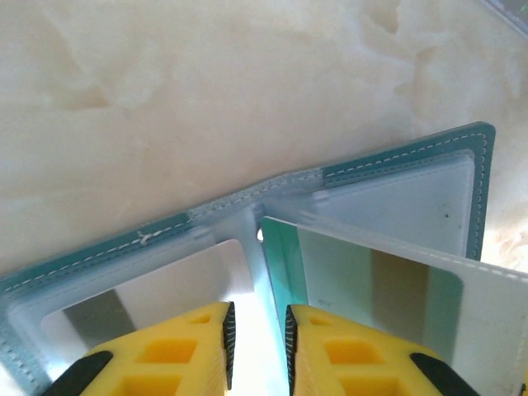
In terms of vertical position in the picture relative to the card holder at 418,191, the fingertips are further down.
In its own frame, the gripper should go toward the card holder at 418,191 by 56 millimeters right and 24 millimeters up.
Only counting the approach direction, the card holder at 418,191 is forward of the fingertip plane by 36 millimeters.
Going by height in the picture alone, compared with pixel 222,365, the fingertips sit higher.
